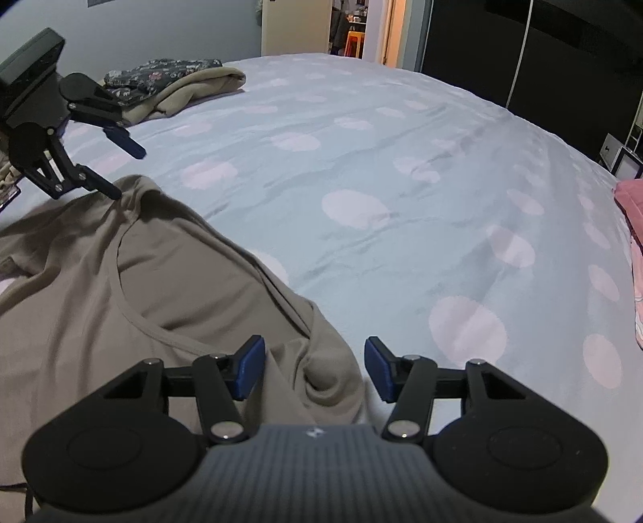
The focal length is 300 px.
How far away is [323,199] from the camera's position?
0.313 meters

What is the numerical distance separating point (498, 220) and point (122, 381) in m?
0.391

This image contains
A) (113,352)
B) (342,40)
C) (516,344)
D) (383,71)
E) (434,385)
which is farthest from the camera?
(342,40)

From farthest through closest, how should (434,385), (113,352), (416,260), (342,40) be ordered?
(342,40) → (416,260) → (113,352) → (434,385)

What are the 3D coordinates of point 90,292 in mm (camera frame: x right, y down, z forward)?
(-197, 19, 202)

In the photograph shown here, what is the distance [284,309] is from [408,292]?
101mm

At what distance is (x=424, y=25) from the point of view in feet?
5.072

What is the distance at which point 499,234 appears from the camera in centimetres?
30.3

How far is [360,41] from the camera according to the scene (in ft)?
9.387

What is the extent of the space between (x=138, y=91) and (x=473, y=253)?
633mm

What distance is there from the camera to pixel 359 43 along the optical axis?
9.416ft

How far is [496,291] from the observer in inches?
9.52

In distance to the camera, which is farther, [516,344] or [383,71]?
[383,71]

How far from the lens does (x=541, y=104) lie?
1.340m

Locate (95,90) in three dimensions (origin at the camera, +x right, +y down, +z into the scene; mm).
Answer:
(-244, -196, 212)

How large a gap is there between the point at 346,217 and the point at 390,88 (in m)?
0.684

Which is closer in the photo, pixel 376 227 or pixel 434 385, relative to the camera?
pixel 434 385

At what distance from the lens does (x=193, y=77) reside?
50.0 centimetres

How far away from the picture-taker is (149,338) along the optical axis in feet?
0.596

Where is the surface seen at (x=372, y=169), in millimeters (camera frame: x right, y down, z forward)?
(69, -130, 369)

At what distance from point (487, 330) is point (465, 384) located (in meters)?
0.164

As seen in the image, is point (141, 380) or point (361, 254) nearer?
point (141, 380)

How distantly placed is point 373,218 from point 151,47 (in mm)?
1869
